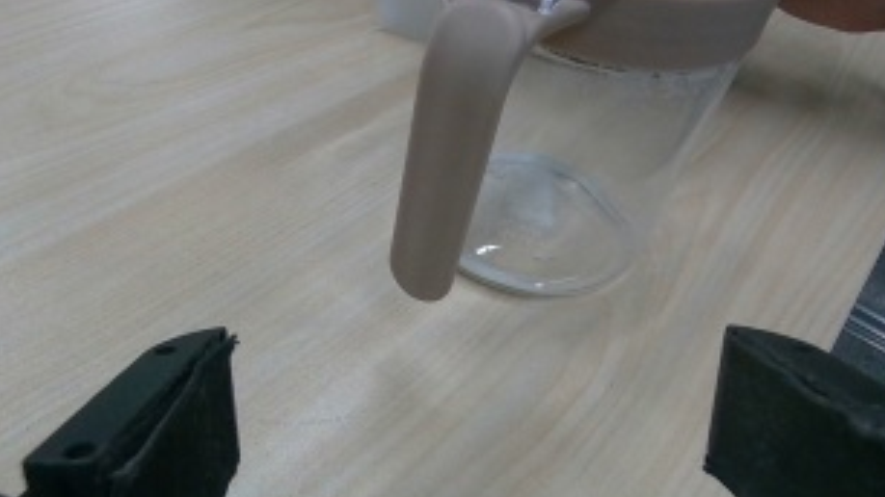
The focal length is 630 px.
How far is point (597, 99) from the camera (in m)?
0.142
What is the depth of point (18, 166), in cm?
20.1
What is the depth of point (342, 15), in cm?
29.4
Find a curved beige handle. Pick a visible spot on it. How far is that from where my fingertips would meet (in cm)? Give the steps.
Where the fingertips would meet: at (478, 357), depth ~ 11.4 cm
Curved beige handle: at (487, 33), depth ~ 11.4 cm
Ahead = object depth - fingertip depth = 11.4 - 11.4 = 0.0 cm
Right of the fingertips ~ 0.2 cm
Down from the fingertips ~ -5.9 cm
Total distance = sqrt(ahead**2 + right**2 + down**2) = sqrt(0.0**2 + 0.2**2 + (-5.9)**2) = 5.9 cm
